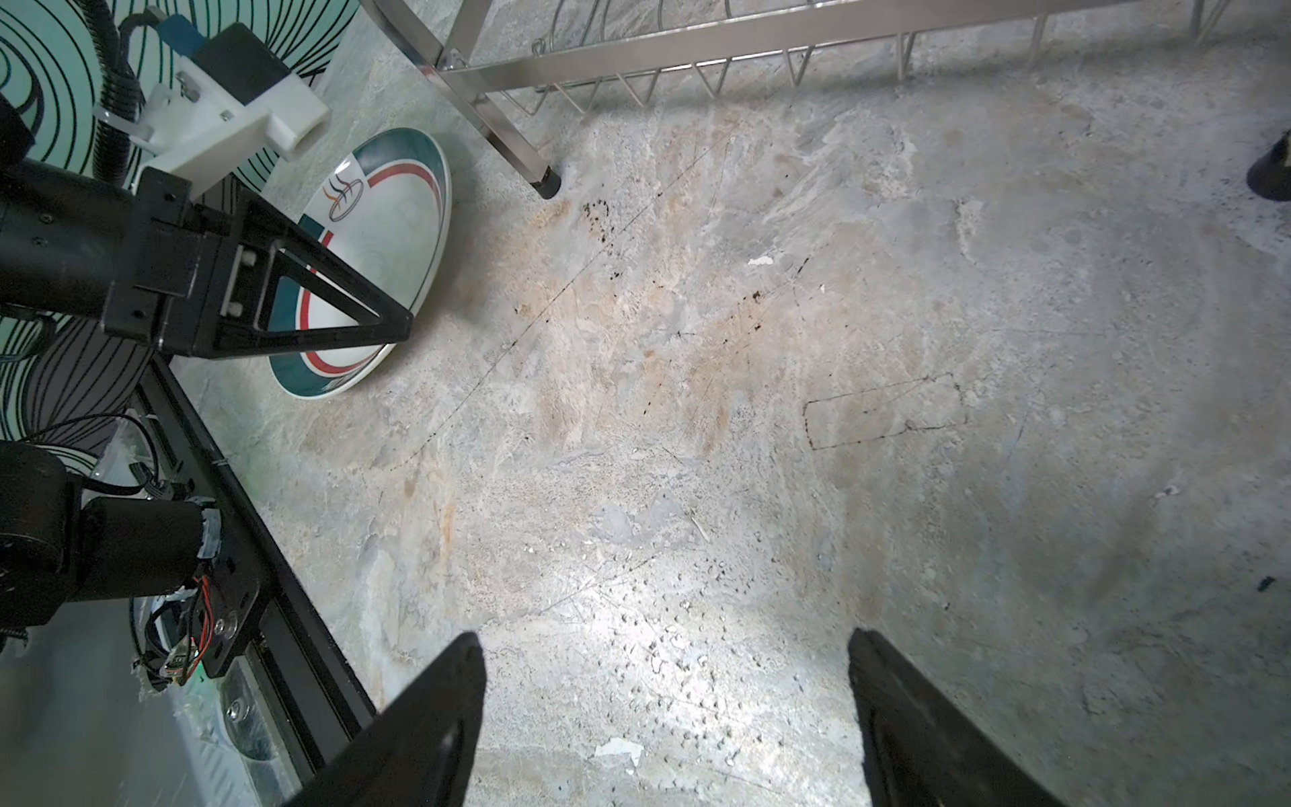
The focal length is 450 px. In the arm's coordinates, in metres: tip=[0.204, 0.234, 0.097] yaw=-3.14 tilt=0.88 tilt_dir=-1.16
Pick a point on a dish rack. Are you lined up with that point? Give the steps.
Dish rack: at (787, 35)
Where the gripper would land if lowered straight down: (762, 612)
Error right in the picture ≈ 0.037 m
Error up in the picture ≈ 0.159 m
Picture right, in the arm's axes = (cos(yaw), sin(yaw)) = (cos(-3.14), sin(-3.14)) = (-1.000, -0.002)
Picture up, in the arm's axes = (-sin(yaw), cos(yaw)) = (0.002, -1.000)
Move = error right * picture right + error up * picture up = 0.037 * (-1.000, -0.002) + 0.159 * (0.002, -1.000) = (-0.037, -0.159) m
Target = tip + move = (0.204, 0.234) + (-0.037, -0.159) = (0.167, 0.075) m
Distance to move = sqrt((-0.037)^2 + (-0.159)^2) = 0.163 m
Lined up (within 0.02 m)? 0.163 >= 0.02, so no
